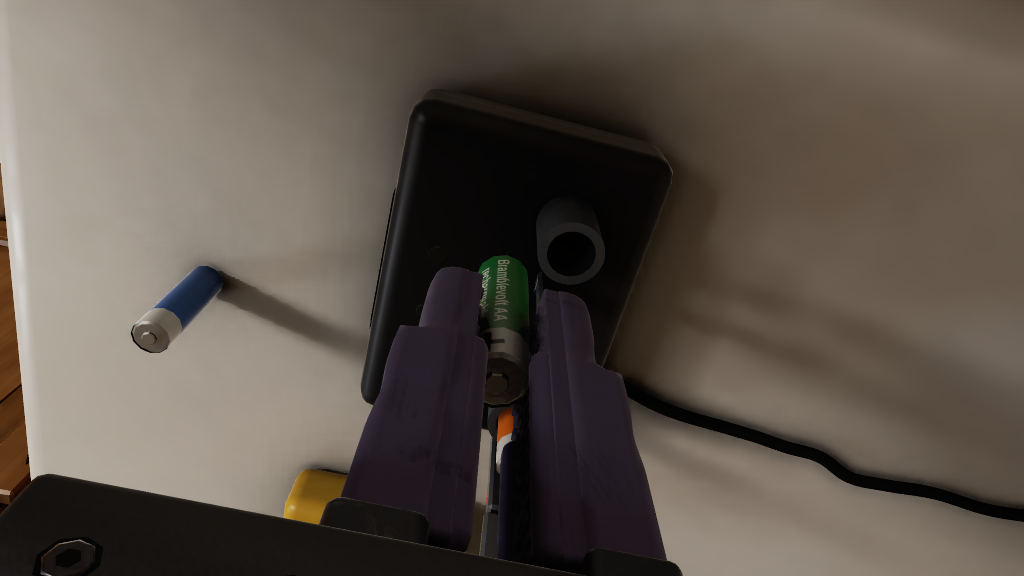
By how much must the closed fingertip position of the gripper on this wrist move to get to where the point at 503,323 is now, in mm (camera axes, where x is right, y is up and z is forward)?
(1, 3, -11)

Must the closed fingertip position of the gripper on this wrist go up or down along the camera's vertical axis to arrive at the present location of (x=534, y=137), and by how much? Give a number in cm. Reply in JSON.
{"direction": "up", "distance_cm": 6.1}

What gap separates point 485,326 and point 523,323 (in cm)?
1.0

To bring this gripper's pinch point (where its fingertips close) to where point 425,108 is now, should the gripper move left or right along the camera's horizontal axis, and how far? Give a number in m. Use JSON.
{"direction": "left", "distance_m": 0.026}

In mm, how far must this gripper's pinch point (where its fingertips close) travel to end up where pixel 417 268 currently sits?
96

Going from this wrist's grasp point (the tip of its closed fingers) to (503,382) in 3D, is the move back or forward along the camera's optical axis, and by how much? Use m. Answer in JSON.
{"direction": "back", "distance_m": 0.020}

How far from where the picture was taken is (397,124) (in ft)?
0.832

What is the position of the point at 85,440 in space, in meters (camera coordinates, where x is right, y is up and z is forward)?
(-0.210, -0.075, 0.325)

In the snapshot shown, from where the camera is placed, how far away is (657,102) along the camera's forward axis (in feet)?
0.816

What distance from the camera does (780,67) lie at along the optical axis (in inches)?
9.54

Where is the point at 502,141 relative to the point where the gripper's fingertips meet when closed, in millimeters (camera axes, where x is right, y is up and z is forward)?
(0, 59, 68)

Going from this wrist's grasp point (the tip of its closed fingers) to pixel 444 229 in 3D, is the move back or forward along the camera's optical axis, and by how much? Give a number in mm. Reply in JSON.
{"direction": "forward", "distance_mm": 82}

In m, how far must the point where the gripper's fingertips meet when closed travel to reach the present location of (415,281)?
0.098

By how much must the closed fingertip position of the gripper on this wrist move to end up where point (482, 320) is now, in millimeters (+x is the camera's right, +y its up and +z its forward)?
(-4, 3, -8)

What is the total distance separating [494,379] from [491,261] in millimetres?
47

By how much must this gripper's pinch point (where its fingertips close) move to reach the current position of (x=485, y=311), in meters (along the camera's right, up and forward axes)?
(-0.003, 0.005, -0.005)

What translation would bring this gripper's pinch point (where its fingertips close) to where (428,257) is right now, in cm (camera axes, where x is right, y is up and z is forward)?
(-2.7, 2.1, 8.7)

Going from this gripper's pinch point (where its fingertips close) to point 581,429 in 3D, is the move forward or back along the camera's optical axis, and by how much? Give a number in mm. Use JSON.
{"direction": "back", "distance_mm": 50}

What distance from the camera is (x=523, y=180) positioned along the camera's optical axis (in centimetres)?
22.7
